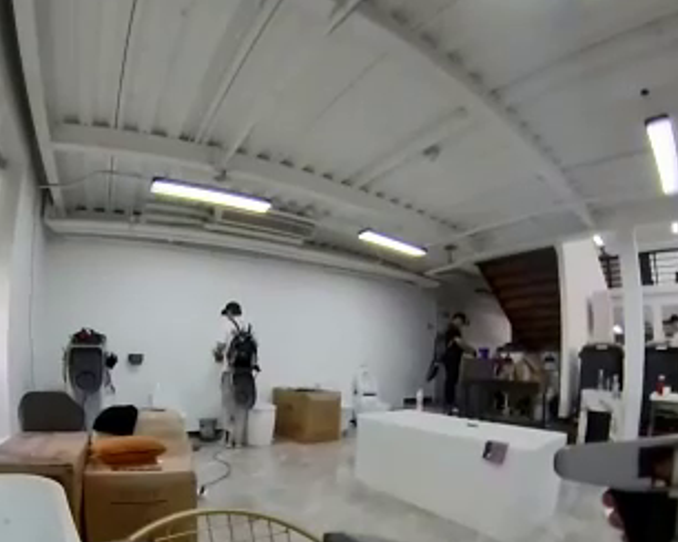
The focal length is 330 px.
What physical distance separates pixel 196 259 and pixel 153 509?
3139 mm

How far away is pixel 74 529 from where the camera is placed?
45.2 cm

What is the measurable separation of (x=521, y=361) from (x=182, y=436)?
4030mm

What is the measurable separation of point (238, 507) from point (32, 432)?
1.374 m

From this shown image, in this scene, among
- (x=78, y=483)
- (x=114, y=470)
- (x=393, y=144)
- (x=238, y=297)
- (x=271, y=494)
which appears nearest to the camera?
(x=78, y=483)

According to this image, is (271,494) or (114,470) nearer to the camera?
(114,470)

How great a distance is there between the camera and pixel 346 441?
364.4cm

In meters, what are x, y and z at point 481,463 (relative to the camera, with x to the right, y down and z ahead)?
(0.905, 1.047, 1.778)

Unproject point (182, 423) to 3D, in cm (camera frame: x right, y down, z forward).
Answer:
(-88.9, 87.5, 165.2)

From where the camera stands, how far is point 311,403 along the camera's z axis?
11.543 feet

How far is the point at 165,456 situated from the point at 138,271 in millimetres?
2634

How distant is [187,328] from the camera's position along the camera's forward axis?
352.4 cm

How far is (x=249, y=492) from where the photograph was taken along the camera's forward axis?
1.925 m

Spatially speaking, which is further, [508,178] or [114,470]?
[508,178]

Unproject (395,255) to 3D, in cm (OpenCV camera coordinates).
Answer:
(84.9, -24.0, 536.8)

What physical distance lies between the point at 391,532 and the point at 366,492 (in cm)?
61.5

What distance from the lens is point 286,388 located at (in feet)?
13.192

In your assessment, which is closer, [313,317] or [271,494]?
[271,494]

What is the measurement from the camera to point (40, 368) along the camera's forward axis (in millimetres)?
2396

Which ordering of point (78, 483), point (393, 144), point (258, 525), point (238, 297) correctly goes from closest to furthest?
point (78, 483)
point (258, 525)
point (393, 144)
point (238, 297)

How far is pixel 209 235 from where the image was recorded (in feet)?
11.861

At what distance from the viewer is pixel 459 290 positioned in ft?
20.185

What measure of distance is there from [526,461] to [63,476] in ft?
7.470
